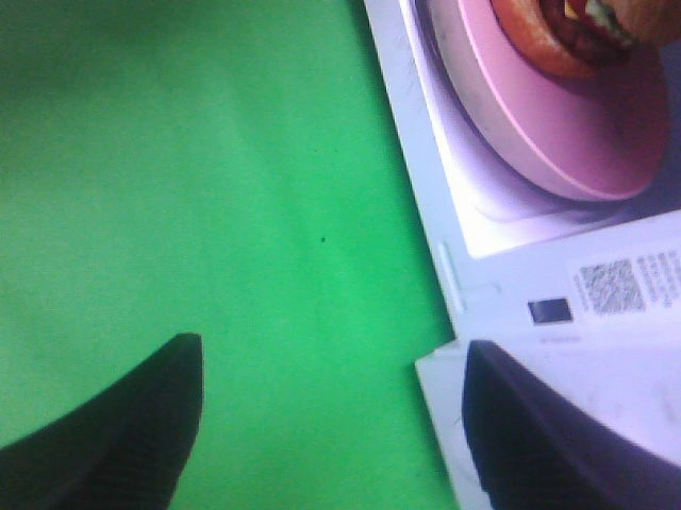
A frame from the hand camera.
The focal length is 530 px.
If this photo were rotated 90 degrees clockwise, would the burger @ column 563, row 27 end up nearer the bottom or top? bottom
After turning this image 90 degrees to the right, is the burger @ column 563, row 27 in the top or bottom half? bottom
